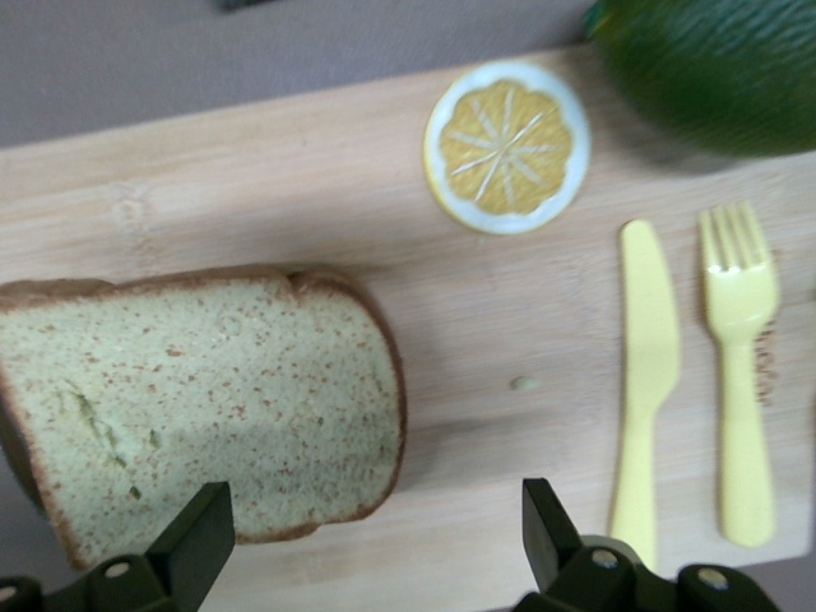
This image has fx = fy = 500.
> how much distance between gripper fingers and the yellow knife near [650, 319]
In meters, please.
0.123 meters.
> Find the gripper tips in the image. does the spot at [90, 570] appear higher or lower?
Lower.
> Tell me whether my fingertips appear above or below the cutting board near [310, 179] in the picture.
Below.
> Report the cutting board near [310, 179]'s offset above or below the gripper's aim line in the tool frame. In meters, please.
Up: 0.104 meters.
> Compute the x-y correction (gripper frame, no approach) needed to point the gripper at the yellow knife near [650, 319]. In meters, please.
Right: 0.106 meters, then up: 0.051 meters.
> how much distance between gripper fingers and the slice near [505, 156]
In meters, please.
0.122 meters.
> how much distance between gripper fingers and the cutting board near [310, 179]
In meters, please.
0.109 meters.
